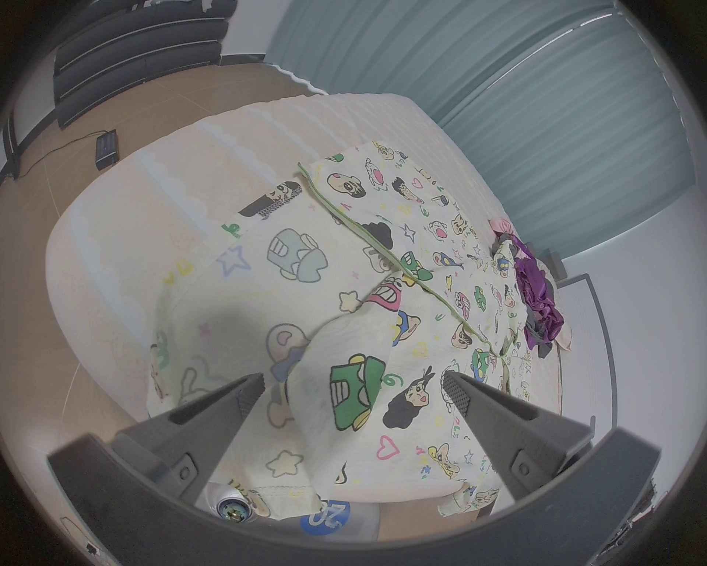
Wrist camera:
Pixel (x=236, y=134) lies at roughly 6.0 inches from the camera.
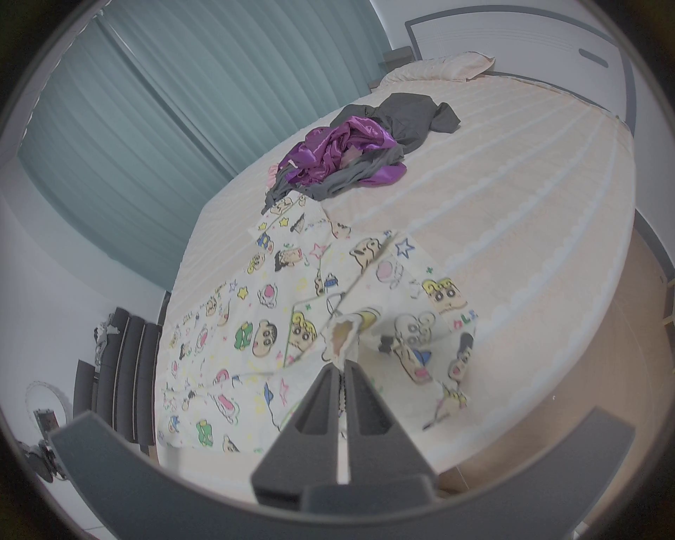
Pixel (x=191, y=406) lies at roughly 8.9 inches from the camera.
